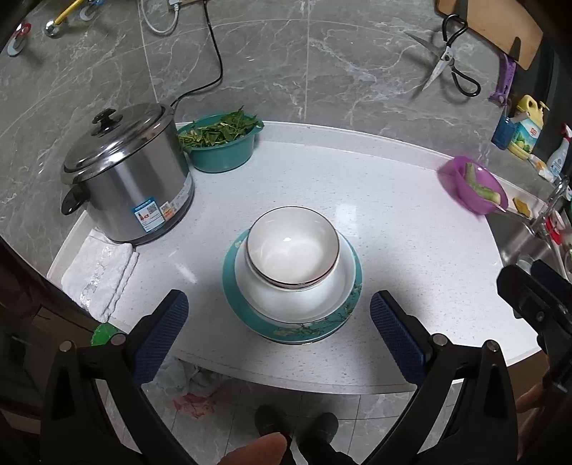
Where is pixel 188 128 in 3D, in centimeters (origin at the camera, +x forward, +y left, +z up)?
(54.0, 27.4, 29.3)

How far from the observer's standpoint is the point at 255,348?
0.917 feet

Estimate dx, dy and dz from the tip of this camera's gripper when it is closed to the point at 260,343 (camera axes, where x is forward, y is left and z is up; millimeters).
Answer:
(152, 33, -125)

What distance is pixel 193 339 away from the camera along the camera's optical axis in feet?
0.93

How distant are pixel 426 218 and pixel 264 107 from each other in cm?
53.3

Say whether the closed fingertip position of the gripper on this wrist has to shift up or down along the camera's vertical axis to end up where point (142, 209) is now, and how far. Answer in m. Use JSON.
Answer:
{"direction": "up", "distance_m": 0.073}

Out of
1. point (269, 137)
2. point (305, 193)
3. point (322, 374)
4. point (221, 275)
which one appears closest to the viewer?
point (322, 374)

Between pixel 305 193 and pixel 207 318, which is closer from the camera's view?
pixel 207 318

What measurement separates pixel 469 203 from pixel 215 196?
64.9 cm

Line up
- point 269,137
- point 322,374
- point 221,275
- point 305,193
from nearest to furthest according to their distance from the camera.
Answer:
point 322,374
point 221,275
point 305,193
point 269,137

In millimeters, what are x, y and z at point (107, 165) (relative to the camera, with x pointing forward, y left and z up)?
(255, 283, 106)

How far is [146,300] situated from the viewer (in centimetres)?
31.5

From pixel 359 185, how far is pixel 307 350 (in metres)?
0.37

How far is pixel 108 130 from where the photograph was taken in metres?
0.28

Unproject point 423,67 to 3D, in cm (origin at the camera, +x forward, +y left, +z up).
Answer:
(39.0, -38.7, 45.7)

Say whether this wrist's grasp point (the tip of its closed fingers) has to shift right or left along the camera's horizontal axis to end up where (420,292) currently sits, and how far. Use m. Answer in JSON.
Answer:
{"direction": "right", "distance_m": 0.239}

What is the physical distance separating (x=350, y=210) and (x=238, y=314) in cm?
29.2

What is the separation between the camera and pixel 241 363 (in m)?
0.27

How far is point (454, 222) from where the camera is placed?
16.41 inches

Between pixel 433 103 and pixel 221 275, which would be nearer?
pixel 221 275

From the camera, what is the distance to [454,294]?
0.31m

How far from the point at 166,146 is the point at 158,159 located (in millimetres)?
28

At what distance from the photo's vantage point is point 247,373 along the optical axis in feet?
0.85

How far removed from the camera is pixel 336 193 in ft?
1.51

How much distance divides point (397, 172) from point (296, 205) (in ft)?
1.01

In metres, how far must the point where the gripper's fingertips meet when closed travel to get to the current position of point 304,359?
0.20
